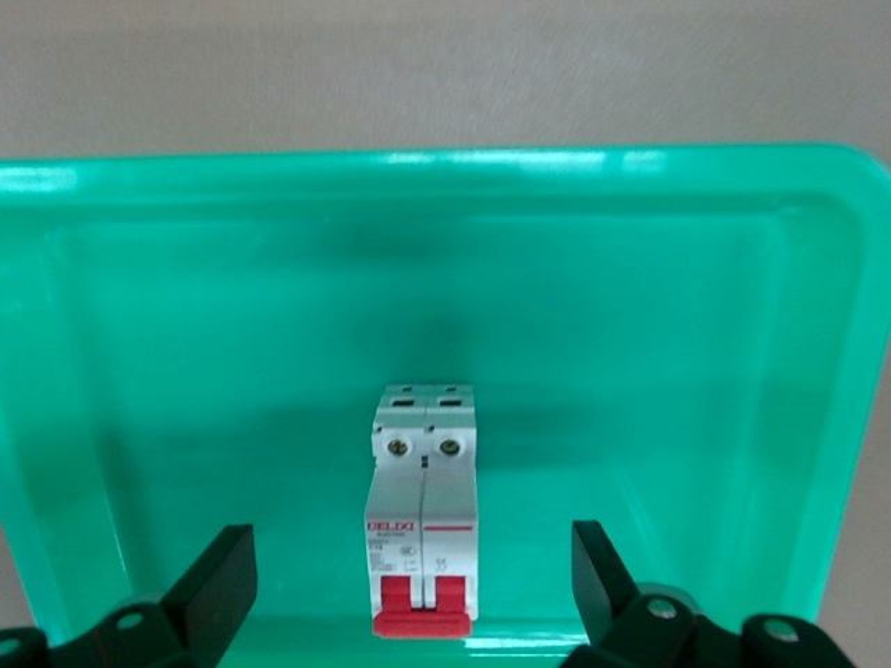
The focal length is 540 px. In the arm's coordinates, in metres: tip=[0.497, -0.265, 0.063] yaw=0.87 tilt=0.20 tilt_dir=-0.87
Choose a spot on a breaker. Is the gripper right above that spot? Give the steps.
Breaker: pixel (425, 522)
Going straight down, the gripper lands at: (413, 532)
Error right in the image ≈ 0.003 m
Error up in the image ≈ 0.004 m
Image right, in the arm's axes = (cos(yaw), sin(yaw)) = (cos(0.87), sin(0.87)) = (0.645, 0.764)
Image up, in the arm's axes = (-sin(yaw), cos(yaw)) = (-0.764, 0.645)
Move = error right * image right + error up * image up = 0.003 * (0.645, 0.764) + 0.004 * (-0.764, 0.645) = (-0.001, 0.005) m
New position = tip + move = (0.497, -0.265) + (-0.001, 0.005) = (0.496, -0.260) m
Length of the move = sqrt((-0.001)^2 + 0.005^2) = 0.005 m
Lined up (within 0.02 m)? 0.005 < 0.02, so yes
